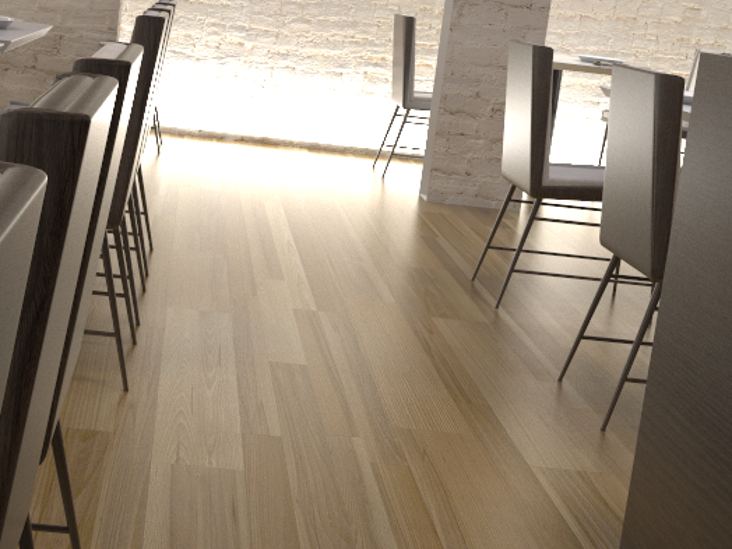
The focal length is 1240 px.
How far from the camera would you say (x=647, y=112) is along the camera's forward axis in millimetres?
3121

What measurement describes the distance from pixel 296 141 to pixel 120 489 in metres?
5.34

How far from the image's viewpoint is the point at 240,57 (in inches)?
295

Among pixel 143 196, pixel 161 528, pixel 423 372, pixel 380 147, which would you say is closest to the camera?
pixel 161 528

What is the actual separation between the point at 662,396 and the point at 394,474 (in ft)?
2.16

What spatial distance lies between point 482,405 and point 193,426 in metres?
0.82

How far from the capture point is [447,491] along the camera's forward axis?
2.70 meters

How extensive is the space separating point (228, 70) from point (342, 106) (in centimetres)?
75

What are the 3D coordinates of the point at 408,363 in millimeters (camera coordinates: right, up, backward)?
(117, -248, -3548)

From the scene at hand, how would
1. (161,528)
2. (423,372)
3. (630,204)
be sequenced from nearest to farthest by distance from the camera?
1. (161,528)
2. (630,204)
3. (423,372)

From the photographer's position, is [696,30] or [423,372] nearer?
[423,372]

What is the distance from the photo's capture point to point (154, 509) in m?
2.40

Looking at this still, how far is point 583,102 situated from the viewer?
25.7 ft

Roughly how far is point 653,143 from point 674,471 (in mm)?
1066

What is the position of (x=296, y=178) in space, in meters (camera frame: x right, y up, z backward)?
(-0.36, 0.51, -6.50)

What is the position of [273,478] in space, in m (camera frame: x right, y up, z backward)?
(-0.20, -0.42, -2.63)

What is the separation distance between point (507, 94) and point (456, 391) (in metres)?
1.51

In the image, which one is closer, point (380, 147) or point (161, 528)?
point (161, 528)

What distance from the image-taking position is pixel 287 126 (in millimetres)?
7621

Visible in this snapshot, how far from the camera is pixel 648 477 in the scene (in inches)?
93.8

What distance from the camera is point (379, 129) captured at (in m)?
7.70

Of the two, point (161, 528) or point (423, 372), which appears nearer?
point (161, 528)

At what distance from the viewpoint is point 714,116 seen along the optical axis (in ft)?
7.24
